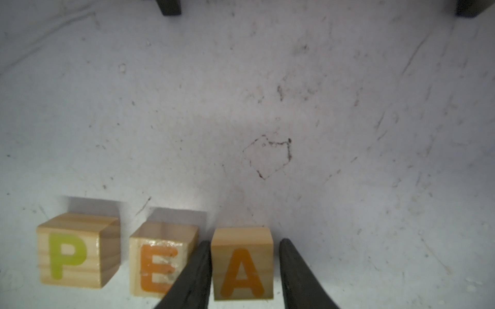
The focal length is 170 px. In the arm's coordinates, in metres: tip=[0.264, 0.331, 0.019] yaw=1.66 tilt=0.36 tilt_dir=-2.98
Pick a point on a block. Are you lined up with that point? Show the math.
Block: at (242, 265)
Going straight down, the gripper lands at: (245, 249)
Offset right in the picture ≈ -0.001 m
Offset up in the picture ≈ 0.000 m
Picture right, in the arm's axes = (cos(yaw), sin(yaw)) = (cos(1.66), sin(1.66)) = (-0.089, 0.996)
Picture up, in the arm's axes = (-sin(yaw), cos(yaw)) = (-0.996, -0.089)
Move = offset right * picture right + offset up * picture up = -0.001 * (-0.089, 0.996) + 0.000 * (-0.996, -0.089) = (0.000, -0.001) m
New position = tip + move = (0.264, 0.331) + (0.000, -0.001) = (0.264, 0.330) m
Distance to move = sqrt(0.000^2 + (-0.001)^2) = 0.001 m
Lined up (within 0.02 m)? 0.001 < 0.02, so yes
